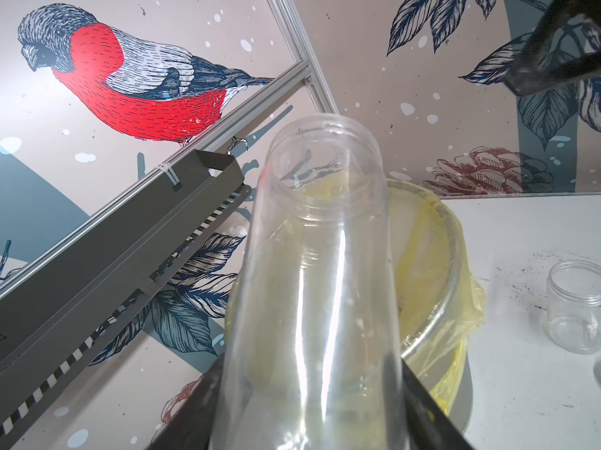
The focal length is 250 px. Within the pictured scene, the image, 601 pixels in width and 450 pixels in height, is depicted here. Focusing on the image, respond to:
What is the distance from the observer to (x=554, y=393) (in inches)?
12.48

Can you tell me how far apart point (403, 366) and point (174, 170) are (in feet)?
1.45

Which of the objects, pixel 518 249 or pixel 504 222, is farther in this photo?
pixel 504 222

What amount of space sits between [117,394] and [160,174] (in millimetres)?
352

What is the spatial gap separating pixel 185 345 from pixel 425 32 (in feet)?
2.41

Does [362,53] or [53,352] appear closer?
[53,352]

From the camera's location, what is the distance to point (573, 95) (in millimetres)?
418

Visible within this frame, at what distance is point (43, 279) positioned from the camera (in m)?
0.33

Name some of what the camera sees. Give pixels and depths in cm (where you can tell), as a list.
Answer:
- empty open jar (578,305): 28.4 cm
- narrow clear jar (319,272)

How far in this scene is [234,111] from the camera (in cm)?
52.1

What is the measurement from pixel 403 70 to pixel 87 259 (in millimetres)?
659

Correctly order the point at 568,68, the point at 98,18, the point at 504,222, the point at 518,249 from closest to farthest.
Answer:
the point at 568,68 → the point at 98,18 → the point at 518,249 → the point at 504,222

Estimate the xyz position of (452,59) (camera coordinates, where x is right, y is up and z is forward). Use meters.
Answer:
(0.293, 0.301, 0.474)

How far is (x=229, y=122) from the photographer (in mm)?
497

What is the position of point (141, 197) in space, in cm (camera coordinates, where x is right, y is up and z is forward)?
(-24.5, 4.1, 39.9)

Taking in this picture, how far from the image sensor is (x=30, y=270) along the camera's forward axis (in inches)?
12.82

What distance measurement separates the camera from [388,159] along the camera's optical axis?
2.408 ft

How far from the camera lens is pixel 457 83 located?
1.632 ft
